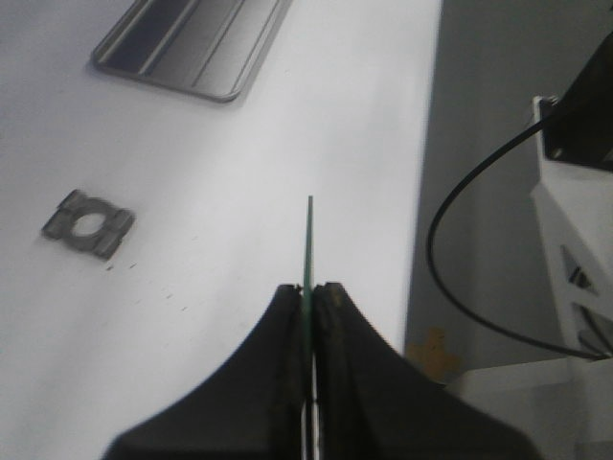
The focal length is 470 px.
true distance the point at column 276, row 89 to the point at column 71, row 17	23 cm
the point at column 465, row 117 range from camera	157 cm
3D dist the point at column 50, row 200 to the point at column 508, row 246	121 cm
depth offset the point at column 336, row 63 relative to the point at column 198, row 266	16 cm
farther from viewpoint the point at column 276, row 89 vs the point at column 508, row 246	The point at column 508, row 246
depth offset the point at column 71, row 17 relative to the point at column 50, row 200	13 cm
